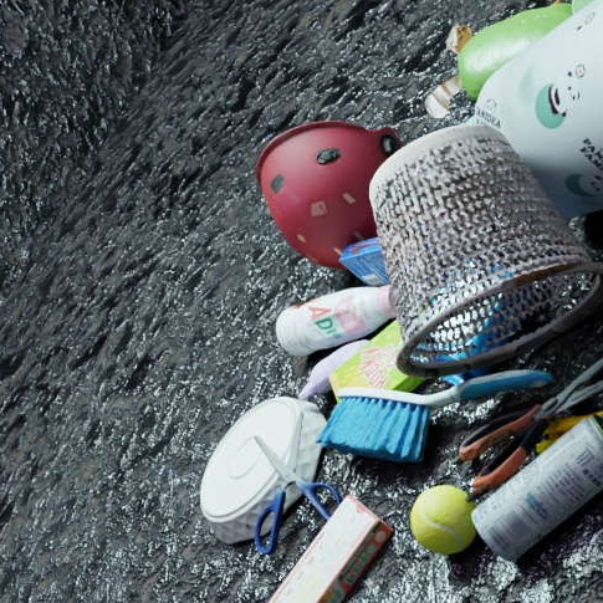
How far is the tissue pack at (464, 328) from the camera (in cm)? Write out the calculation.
Opposite edges: (414, 357), (528, 291)
Real size ~ 14.5 cm
Apparent size = sqrt((528 - 414)**2 + (357 - 291)**2) = 132 px
Focal length ~ 1140 px
Depth = focal length * real size / apparent size = 1140 * 14.5 / 132 = 125.2 cm
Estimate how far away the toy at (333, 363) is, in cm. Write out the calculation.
Opposite edges: (352, 341), (304, 400)
Real size ~ 9.5 cm
Apparent size = sqrt((352 - 304)**2 + (400 - 341)**2) = 76 px
Depth = focal length * real size / apparent size = 1140 * 9.5 / 76 = 142.5 cm
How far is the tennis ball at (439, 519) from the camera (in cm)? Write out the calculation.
Opposite edges: (443, 484), (443, 554)
Real size ~ 6.6 cm
Apparent size = 554 - 484 = 70 px
Depth = focal length * real size / apparent size = 1140 * 6.6 / 70 = 107.5 cm
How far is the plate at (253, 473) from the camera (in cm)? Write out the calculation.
Opposite edges: (202, 516), (318, 407)
Real size ~ 19.8 cm
Apparent size = sqrt((318 - 202)**2 + (516 - 407)**2) = 159 px
Depth = focal length * real size / apparent size = 1140 * 19.8 / 159 = 142.0 cm
